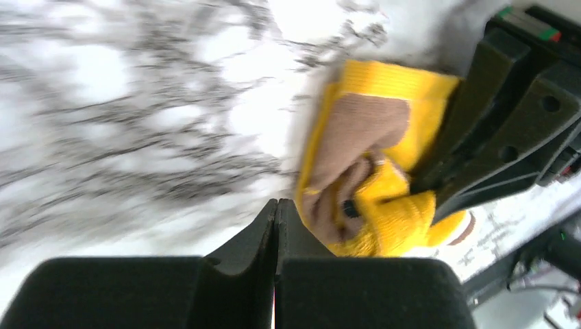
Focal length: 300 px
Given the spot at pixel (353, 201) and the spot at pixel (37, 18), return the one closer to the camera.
spot at pixel (37, 18)
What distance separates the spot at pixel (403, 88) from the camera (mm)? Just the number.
143
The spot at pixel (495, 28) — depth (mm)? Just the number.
141
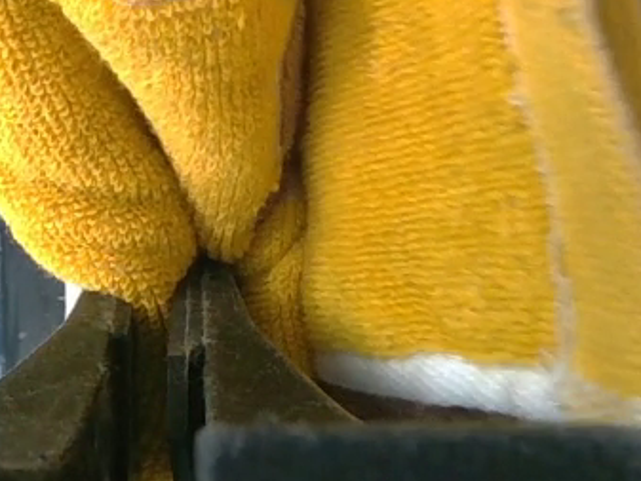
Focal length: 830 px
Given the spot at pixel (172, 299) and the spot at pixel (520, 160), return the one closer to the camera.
spot at pixel (520, 160)
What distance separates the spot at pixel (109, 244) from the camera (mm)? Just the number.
116
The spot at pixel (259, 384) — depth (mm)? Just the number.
87
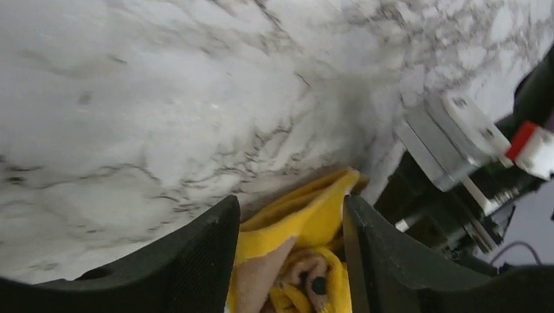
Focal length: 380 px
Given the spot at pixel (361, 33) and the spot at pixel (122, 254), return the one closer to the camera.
spot at pixel (122, 254)
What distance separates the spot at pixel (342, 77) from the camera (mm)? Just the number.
254
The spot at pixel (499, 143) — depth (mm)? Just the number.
164
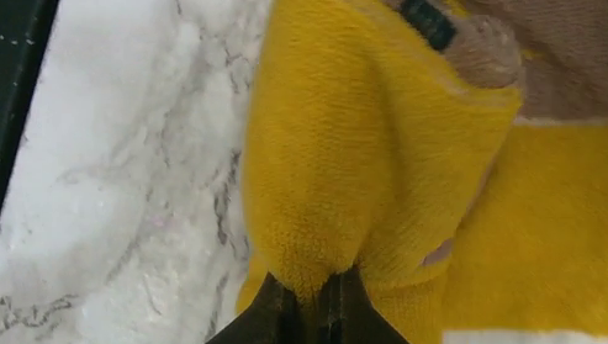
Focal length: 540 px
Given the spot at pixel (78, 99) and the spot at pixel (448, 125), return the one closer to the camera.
spot at pixel (448, 125)
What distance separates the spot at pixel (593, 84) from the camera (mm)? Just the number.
139
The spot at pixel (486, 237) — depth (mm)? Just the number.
151
